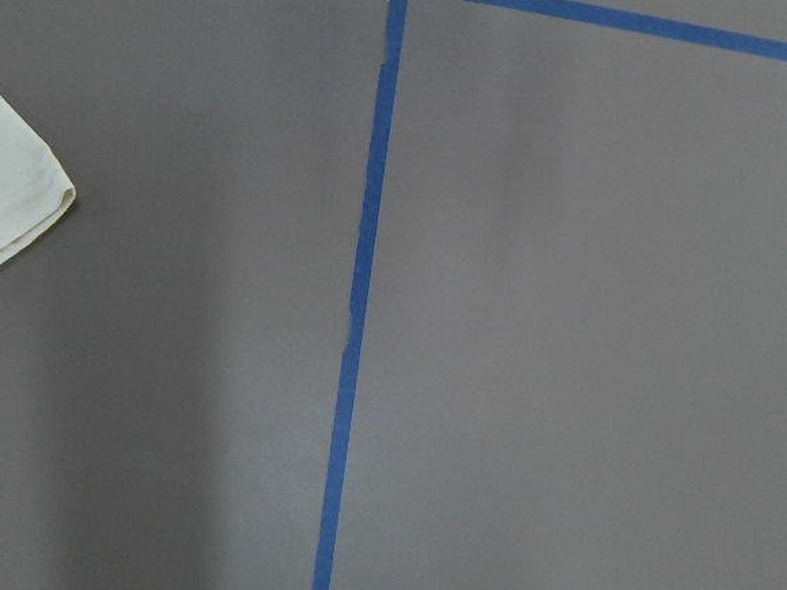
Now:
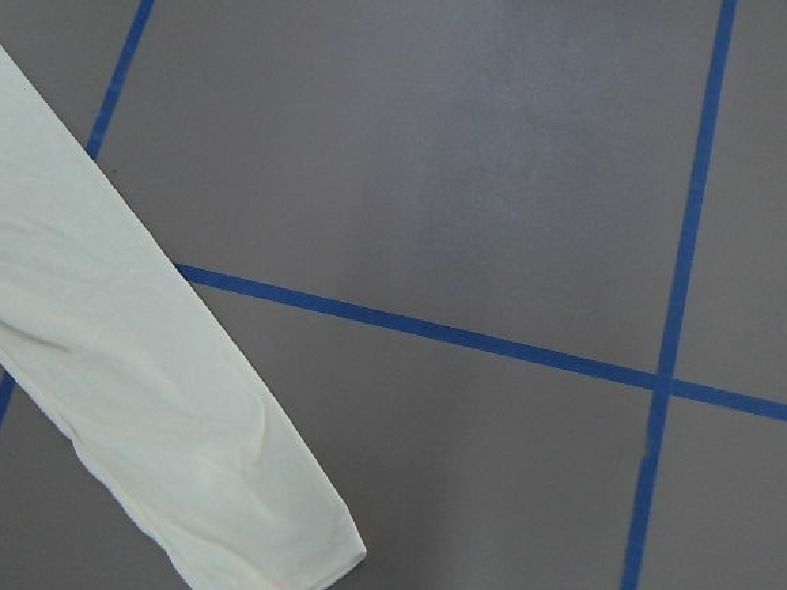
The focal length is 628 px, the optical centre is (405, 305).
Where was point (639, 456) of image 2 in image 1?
[378, 60]
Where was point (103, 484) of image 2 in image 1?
out of view
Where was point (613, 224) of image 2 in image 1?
out of view
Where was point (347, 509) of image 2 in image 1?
[48, 148]
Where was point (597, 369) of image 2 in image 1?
out of view
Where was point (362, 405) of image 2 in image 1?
[47, 26]
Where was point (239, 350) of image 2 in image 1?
out of view
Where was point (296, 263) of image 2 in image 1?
out of view
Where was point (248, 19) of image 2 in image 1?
out of view
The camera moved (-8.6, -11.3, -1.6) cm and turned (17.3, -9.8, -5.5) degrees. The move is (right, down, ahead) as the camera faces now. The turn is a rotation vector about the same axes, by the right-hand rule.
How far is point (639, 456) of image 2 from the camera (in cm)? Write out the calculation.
In image 1: (378, 60)
Lens distortion: small
With the camera's turn undone = (378, 60) rotated by (-17.3, 9.8, 5.5) degrees = (498, 263)
Shift in y = 263 - 456 = -193 px
Pixels from centre = 263 - 305 = -42 px
Depth = (focal length × move down - pixels from centre × move ahead) / shift = (628 × (-11.3) - (-42) × (-1.6)) / (-193) = (-7096.4 - 67.2) / (-193) = -7163.6 / (-193) = 37.1 cm
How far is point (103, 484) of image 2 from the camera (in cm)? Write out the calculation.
In image 1: out of view, so can't triangulate
Depth ≈ 38.8 cm
